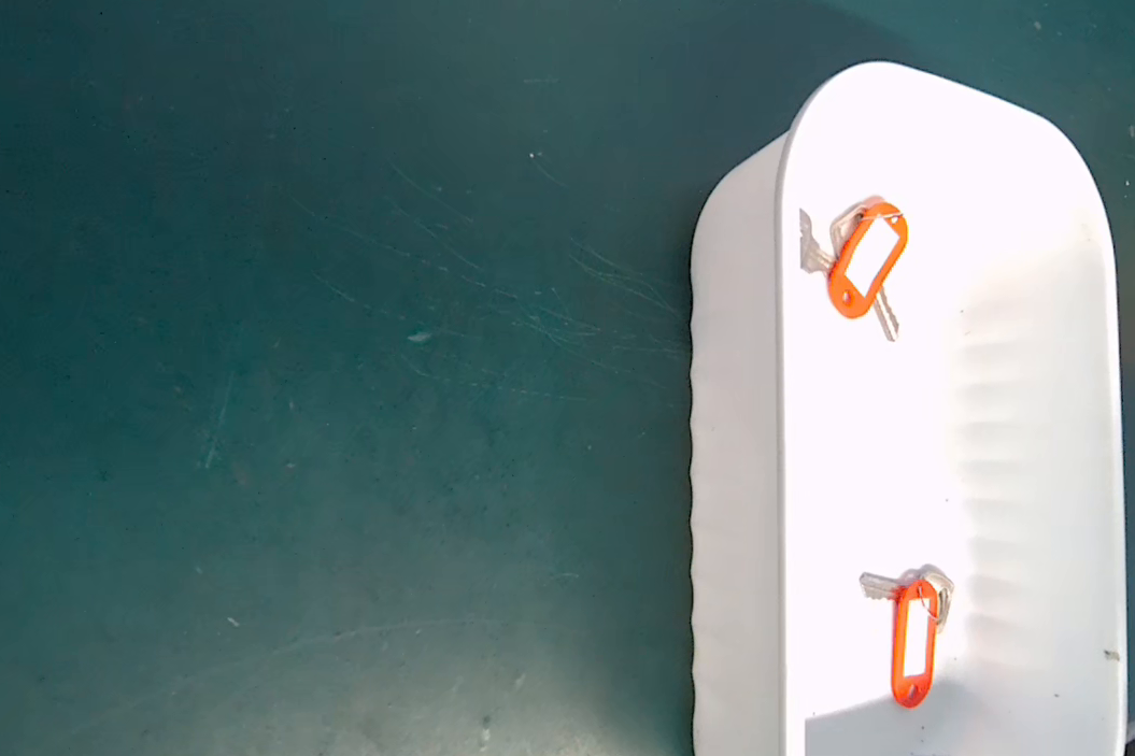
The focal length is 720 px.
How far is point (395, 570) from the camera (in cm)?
19.6
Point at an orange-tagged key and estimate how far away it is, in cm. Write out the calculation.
Position in the image: (877, 241)
Edges: (838, 310), (893, 207)
Span in the image = √((893 − 838)² + (310 − 207)²) = 117 px
True span ≈ 4.5 cm
Depth = focal length × true span ÷ span in the image = 720 × 4.5 ÷ 117 = 27.7 cm
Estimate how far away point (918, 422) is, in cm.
29.7
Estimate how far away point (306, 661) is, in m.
0.18
